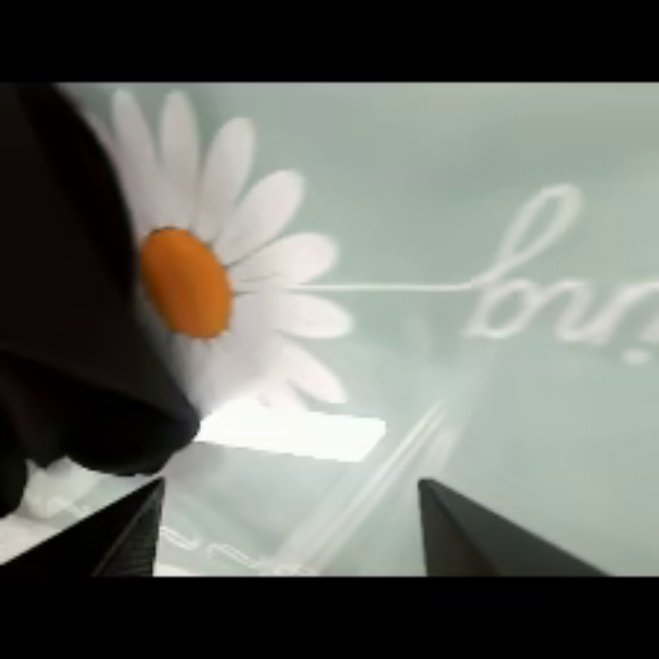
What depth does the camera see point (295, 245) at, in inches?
Somewhere near 8.2 inches.
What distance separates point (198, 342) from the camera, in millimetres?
Point (198, 342) sits about 253 millimetres away.
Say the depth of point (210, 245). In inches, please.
It's 9.0 inches away.
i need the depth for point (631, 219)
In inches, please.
I'd say 6.1 inches.
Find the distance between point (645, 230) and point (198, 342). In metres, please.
The distance is about 0.153 metres.
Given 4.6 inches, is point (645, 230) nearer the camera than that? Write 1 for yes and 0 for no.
0
